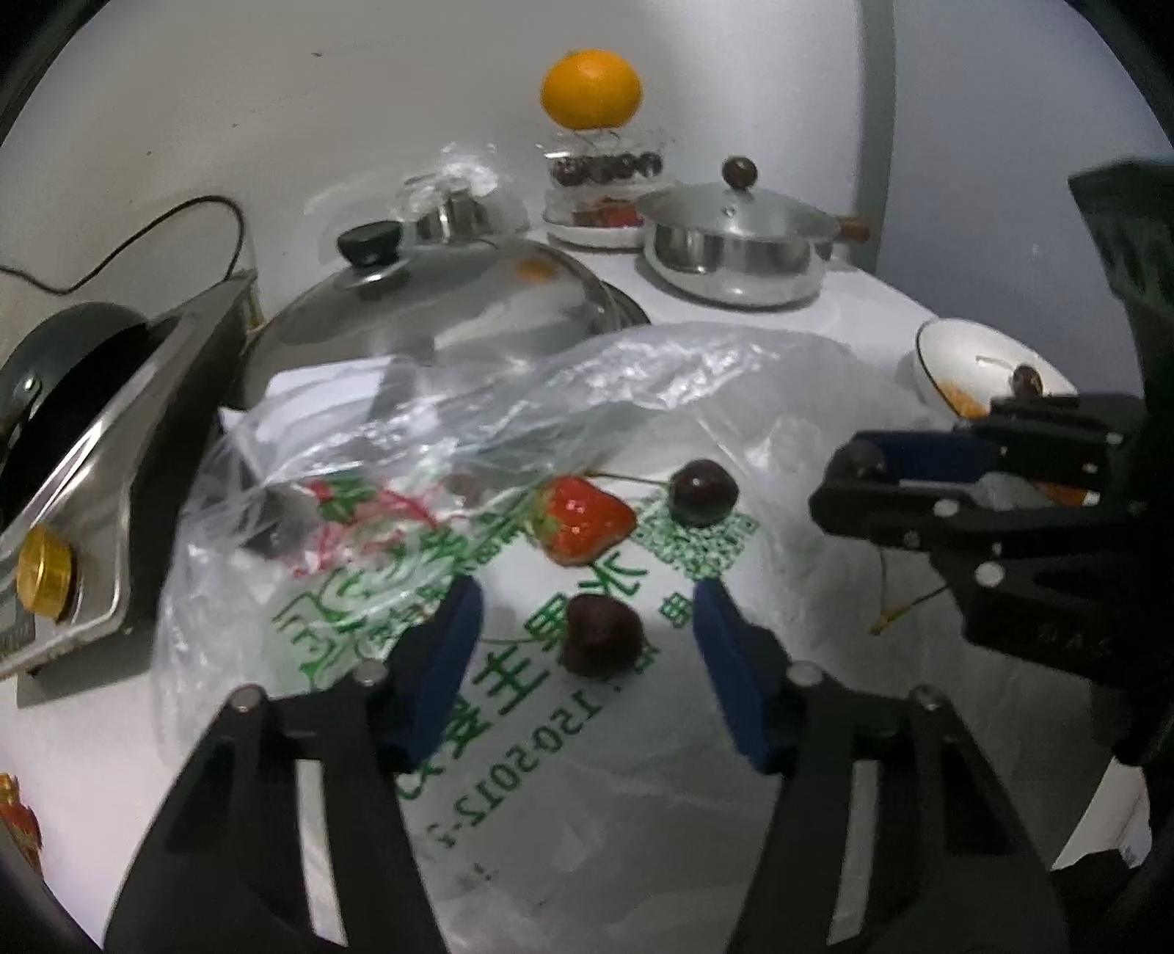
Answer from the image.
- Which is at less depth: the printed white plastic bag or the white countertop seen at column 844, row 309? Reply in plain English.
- The printed white plastic bag is in front.
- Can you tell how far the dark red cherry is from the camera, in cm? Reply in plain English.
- I'd say 13.0 cm.
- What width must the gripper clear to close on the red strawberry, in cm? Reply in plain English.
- That'd be about 3.2 cm.
